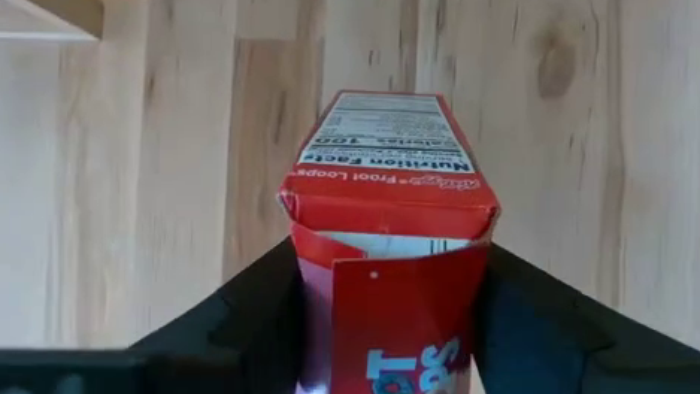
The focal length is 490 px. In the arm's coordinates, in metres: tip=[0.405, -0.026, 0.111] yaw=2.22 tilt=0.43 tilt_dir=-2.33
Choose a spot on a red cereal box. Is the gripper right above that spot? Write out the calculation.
Red cereal box: at (388, 199)
Spot straight below the gripper: (391, 256)
Offset right in the image ≈ 0.000 m
Offset up in the image ≈ 0.013 m
Image right, in the arm's axes = (cos(yaw), sin(yaw)) = (cos(2.22), sin(2.22)) = (-0.605, 0.797)
Image up, in the arm's axes = (-sin(yaw), cos(yaw)) = (-0.797, -0.605)
Move = offset right · image right + offset up · image up = 0.000 · (-0.605, 0.797) + 0.013 · (-0.797, -0.605) = (-0.010, -0.008) m
New position = tip + move = (0.405, -0.026) + (-0.010, -0.008) = (0.395, -0.034) m
Distance to move = √((-0.010)² + (-0.008)²) = 0.013 m
Lined up (within 0.02 m)? 0.013 < 0.02, so yes
